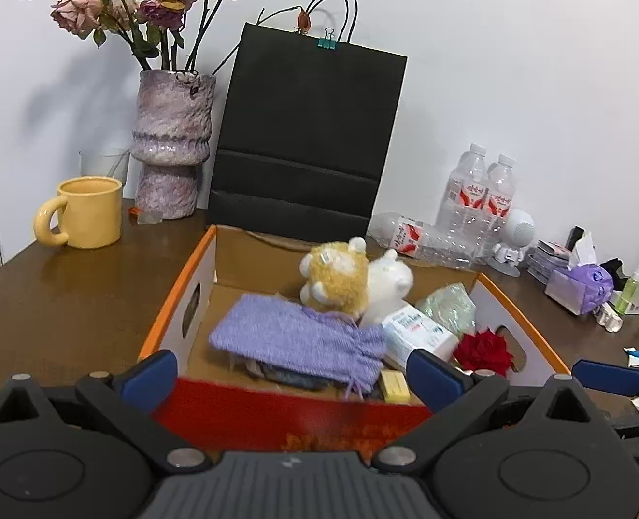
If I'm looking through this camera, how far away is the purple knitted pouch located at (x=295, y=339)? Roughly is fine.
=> Estimated at 265mm.
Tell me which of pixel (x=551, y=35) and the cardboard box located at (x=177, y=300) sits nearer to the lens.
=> The nearer one is the cardboard box located at (x=177, y=300).
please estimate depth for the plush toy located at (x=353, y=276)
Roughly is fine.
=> Maybe 315mm.
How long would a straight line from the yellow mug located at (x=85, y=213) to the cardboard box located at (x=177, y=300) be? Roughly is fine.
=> About 260mm.
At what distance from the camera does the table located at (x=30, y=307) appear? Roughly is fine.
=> 276mm, roughly.
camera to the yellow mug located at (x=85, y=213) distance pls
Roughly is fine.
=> 388mm or so.
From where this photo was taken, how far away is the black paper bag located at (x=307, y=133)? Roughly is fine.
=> 514mm.
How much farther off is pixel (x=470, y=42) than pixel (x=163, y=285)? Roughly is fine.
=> Pixel (x=470, y=42) is 181mm farther back.
